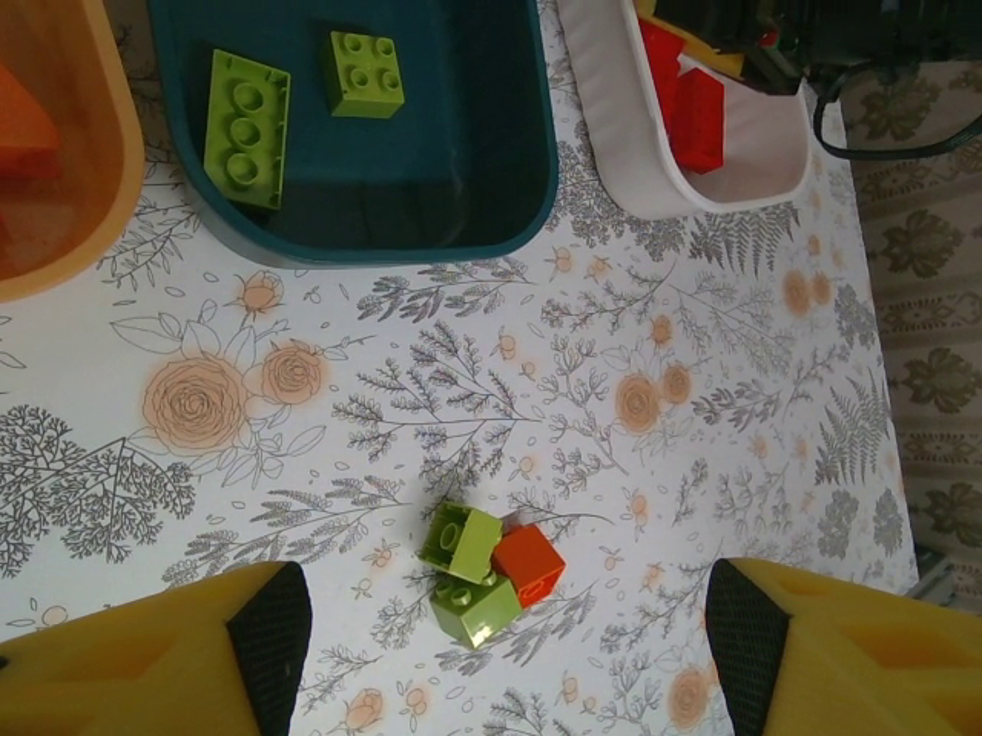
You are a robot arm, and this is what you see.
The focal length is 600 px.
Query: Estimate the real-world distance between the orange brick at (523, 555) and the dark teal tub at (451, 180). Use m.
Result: Around 0.202 meters
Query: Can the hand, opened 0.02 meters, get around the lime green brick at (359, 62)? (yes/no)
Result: No
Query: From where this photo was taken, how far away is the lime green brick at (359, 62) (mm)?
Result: Around 278 millimeters
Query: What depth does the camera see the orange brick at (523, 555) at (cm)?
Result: Around 30.8 centimeters
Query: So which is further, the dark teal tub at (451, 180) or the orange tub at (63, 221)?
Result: The dark teal tub
